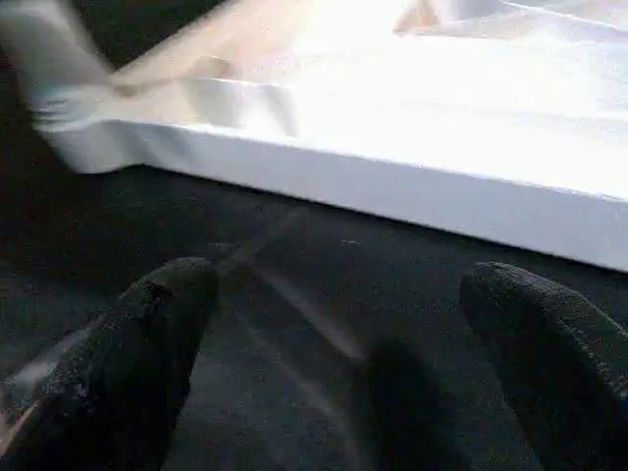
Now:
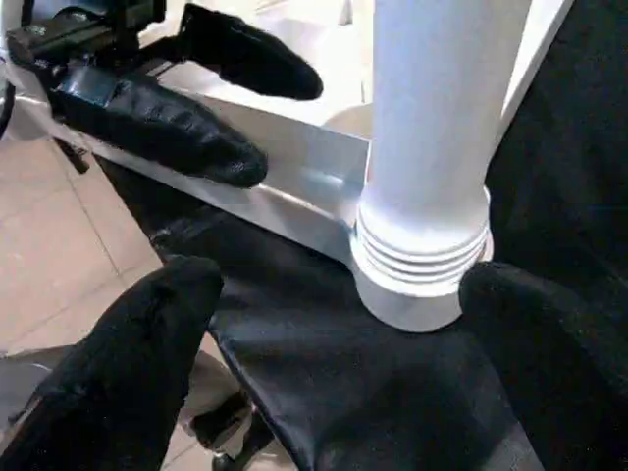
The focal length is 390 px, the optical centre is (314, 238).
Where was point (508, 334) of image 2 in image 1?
on the gripper
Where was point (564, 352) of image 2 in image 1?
on the gripper
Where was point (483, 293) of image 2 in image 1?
on the gripper
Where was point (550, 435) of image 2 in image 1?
on the gripper
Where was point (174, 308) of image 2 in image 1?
on the gripper
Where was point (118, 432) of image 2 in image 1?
on the gripper
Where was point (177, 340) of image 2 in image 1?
on the gripper
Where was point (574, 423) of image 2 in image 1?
on the gripper
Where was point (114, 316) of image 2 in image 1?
on the gripper
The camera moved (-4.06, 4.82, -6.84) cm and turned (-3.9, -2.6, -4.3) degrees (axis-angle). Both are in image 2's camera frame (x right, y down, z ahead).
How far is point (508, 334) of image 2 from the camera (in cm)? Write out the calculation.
Match in image 1: it moves with the camera, so can't triangulate
Estimated depth ≈ 8.1 cm
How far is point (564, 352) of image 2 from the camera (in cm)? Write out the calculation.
Match in image 1: it moves with the camera, so can't triangulate
Estimated depth ≈ 6.7 cm
